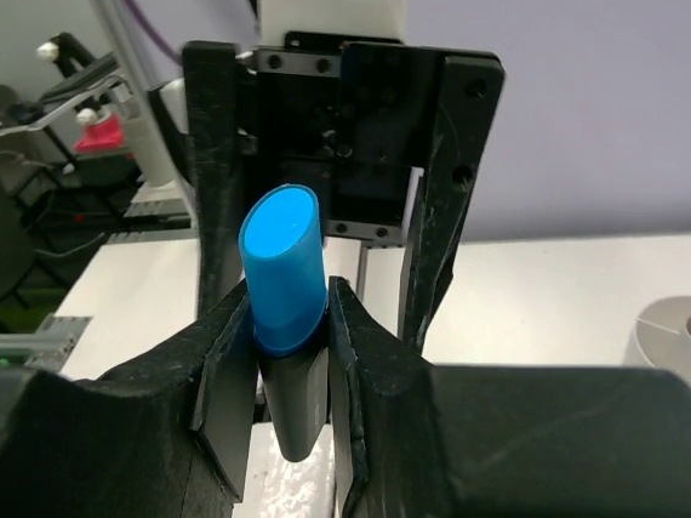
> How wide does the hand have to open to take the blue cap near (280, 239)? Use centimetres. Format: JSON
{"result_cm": 1.9}
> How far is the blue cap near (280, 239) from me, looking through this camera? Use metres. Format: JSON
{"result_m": 0.100}
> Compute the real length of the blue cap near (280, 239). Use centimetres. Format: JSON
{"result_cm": 3.9}
